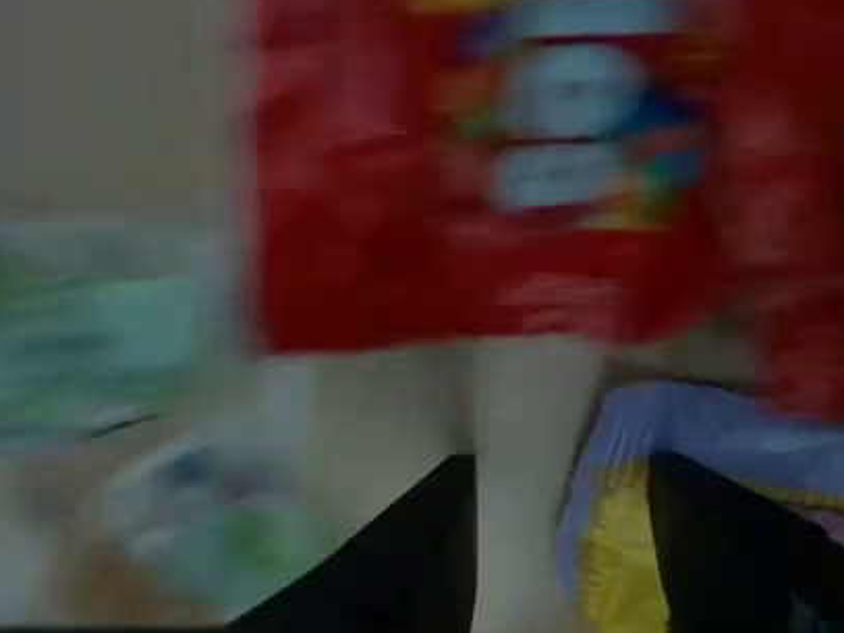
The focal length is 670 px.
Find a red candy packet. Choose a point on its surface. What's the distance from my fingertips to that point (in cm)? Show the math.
Where the fingertips would meet: pixel (556, 487), depth: about 11.0 cm
Red candy packet: pixel (482, 117), depth: about 7.0 cm
Ahead = object depth - fingertip depth = 7.0 - 11.0 = -4.0 cm
Right of the fingertips: about -1.1 cm
Down from the fingertips: about -4.6 cm
Distance = sqrt(ahead^2 + right^2 + down^2) = sqrt((-4.0)^2 + (-1.1)^2 + (-4.6)^2) = 6.2 cm
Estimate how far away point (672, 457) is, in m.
0.099
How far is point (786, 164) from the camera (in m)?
0.071
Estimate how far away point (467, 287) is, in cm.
7.7
